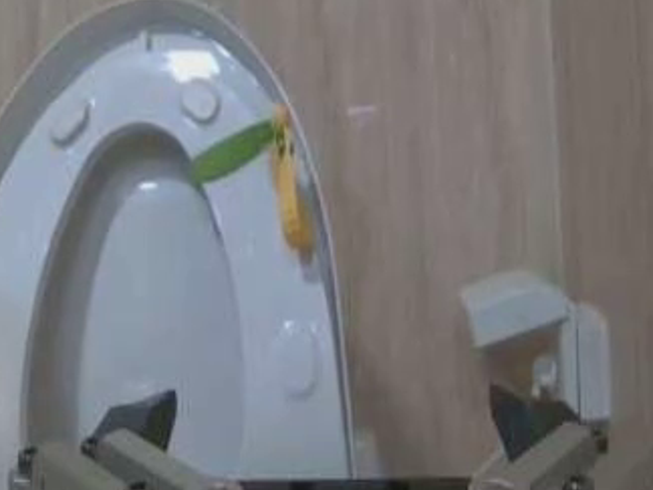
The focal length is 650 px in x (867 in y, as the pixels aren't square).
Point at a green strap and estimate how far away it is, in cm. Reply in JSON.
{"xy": [230, 154], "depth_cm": 60.3}
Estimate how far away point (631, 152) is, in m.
0.646
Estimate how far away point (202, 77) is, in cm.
63.8
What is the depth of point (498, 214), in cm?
88.9
